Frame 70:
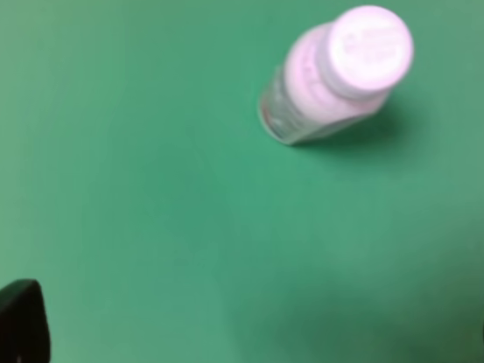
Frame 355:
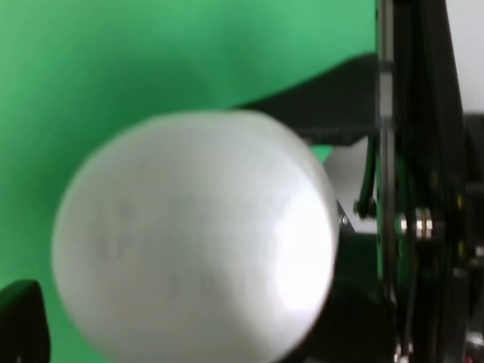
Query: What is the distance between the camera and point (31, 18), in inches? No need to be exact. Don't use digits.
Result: eleven inches
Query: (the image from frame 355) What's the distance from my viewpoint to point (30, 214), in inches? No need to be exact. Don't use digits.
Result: eleven inches
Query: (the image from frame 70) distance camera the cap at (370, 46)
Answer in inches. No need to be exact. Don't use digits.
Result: nine inches
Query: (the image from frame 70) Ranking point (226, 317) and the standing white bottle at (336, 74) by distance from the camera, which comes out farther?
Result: point (226, 317)
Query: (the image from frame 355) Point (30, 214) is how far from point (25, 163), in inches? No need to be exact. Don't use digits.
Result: one inch
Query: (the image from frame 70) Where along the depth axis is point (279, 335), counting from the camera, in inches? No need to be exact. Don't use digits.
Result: fourteen inches
